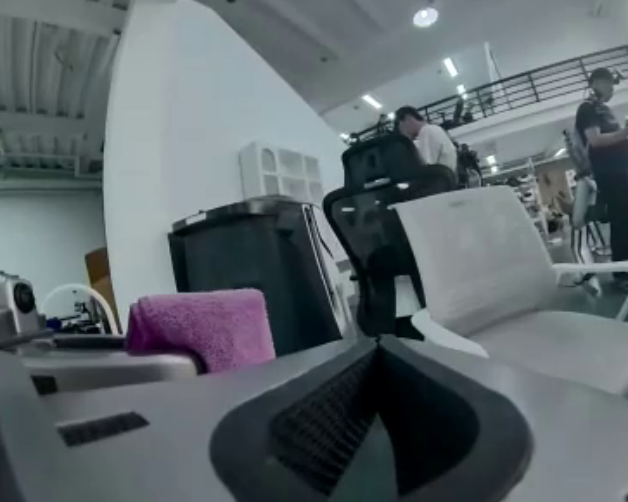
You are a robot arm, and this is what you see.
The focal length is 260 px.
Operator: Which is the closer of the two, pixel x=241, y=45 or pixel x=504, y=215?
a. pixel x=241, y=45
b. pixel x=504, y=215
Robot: b. pixel x=504, y=215
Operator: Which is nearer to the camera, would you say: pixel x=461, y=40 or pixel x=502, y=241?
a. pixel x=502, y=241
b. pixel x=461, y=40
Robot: a. pixel x=502, y=241
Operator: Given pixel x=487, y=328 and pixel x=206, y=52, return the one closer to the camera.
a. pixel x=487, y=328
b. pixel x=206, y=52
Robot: a. pixel x=487, y=328
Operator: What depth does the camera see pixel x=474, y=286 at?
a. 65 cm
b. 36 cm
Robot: a. 65 cm
